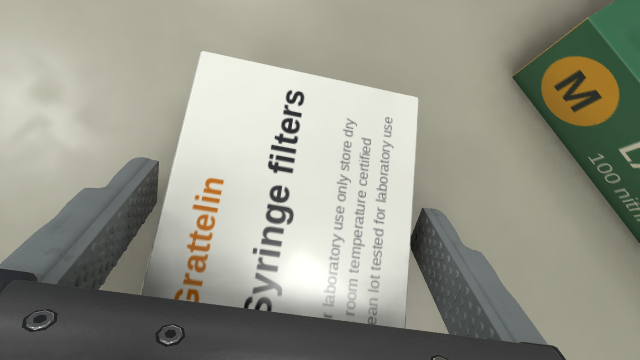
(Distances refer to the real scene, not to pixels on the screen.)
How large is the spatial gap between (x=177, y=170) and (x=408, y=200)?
85 millimetres

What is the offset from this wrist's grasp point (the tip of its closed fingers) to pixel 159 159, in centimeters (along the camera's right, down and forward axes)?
(-7.5, -2.2, 4.3)

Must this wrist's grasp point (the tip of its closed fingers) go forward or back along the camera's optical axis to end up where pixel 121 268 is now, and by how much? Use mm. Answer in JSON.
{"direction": "forward", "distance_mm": 26}

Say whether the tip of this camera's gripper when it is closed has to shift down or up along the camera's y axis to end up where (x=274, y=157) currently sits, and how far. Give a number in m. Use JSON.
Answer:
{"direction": "up", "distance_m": 0.019}

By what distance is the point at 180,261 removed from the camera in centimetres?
12.6

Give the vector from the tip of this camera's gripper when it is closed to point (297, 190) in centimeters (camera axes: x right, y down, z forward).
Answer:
(0.3, -0.7, -2.4)

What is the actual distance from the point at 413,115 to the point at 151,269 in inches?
4.45

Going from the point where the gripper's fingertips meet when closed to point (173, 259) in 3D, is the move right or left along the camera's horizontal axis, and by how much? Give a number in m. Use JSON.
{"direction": "left", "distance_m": 0.037}

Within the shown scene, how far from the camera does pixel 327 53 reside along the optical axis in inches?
9.62

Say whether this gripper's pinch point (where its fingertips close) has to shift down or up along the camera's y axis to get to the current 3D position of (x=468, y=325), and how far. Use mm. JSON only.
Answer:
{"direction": "down", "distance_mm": 35}

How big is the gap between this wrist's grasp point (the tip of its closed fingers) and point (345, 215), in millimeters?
31

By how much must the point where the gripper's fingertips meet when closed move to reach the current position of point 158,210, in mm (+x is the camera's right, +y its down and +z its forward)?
(-73, 5, 37)

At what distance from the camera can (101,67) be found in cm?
21.5

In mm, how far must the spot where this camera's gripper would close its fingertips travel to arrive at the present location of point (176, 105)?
102

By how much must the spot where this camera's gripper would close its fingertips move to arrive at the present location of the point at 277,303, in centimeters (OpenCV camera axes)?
(-0.3, 3.1, -3.6)

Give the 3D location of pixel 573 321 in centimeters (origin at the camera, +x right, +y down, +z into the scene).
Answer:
(15.1, 8.4, 22.9)

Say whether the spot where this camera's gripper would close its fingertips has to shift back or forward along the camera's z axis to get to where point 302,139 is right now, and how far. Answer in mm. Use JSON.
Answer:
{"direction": "back", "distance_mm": 19}

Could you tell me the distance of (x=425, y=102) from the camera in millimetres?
249

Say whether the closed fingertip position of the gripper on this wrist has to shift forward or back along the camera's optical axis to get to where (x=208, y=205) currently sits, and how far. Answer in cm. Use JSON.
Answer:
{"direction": "back", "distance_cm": 3.2}

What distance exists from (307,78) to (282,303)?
0.09 metres
